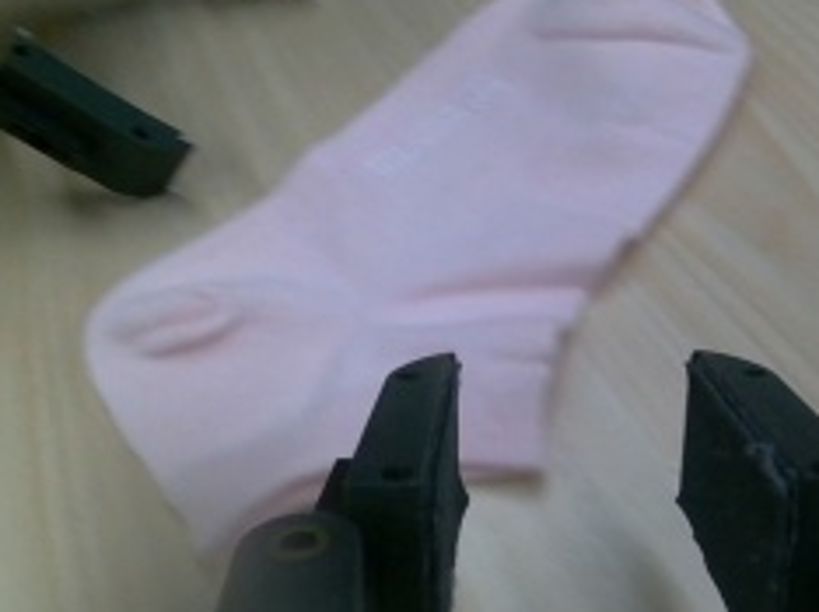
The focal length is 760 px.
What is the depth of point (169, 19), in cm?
23.7
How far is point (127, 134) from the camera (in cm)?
16.8
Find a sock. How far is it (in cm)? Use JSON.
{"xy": [442, 229], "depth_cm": 17.5}
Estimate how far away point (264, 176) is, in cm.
19.7
